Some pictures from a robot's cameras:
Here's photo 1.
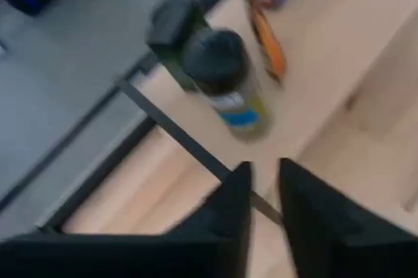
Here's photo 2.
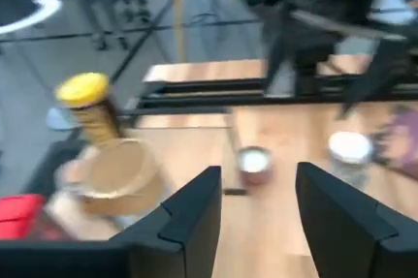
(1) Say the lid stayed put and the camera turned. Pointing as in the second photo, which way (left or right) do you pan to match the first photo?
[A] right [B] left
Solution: B
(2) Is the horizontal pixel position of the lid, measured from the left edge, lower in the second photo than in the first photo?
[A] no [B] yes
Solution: B
